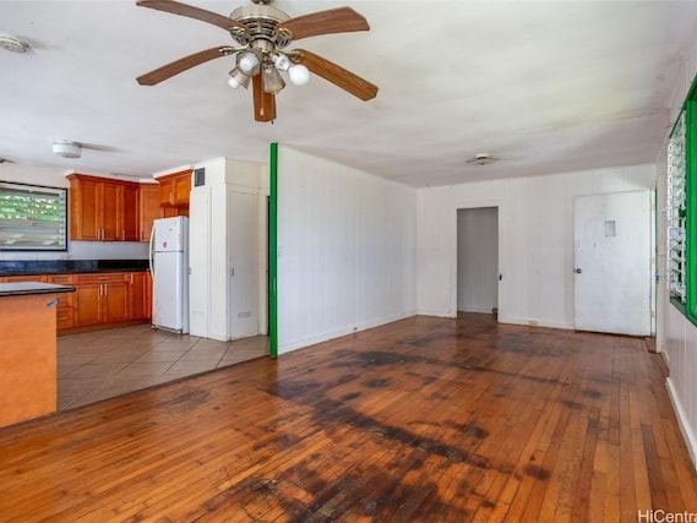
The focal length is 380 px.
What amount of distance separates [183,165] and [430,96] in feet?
13.1

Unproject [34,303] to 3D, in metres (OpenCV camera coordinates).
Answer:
(-2.26, 0.30, 2.73)

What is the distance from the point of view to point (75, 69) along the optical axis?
255 centimetres

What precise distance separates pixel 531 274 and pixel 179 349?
17.8 ft

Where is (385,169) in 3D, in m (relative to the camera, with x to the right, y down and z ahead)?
(0.55, -1.38, 5.71)

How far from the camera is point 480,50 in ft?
7.69

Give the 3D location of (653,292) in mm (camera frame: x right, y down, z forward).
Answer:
(4157, 418, 5193)

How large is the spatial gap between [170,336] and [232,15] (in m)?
4.74

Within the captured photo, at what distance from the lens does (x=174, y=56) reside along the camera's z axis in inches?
94.7

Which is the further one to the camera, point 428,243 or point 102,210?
point 428,243

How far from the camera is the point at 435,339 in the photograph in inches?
205

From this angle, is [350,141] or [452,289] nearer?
[350,141]

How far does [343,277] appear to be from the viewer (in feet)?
18.1

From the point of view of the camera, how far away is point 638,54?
242cm

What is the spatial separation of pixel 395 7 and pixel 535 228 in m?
5.22

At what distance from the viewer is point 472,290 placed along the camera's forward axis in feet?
26.0

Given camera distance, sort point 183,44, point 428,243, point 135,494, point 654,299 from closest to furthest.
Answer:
point 135,494
point 183,44
point 654,299
point 428,243

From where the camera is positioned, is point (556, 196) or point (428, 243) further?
point (428, 243)

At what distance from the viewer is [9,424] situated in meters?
2.62

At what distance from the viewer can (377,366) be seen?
4025 mm

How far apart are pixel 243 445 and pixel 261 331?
10.6 feet

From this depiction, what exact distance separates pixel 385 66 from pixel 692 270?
7.22ft

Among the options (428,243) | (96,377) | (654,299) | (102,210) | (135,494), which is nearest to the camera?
(135,494)
